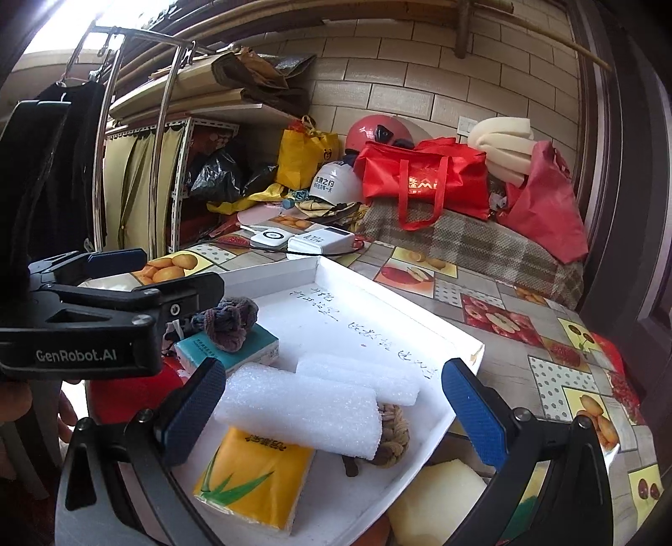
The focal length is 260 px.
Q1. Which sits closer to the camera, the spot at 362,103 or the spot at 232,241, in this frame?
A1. the spot at 232,241

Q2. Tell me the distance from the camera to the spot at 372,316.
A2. ~30.6cm

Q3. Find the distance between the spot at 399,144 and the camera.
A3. ~75.4cm

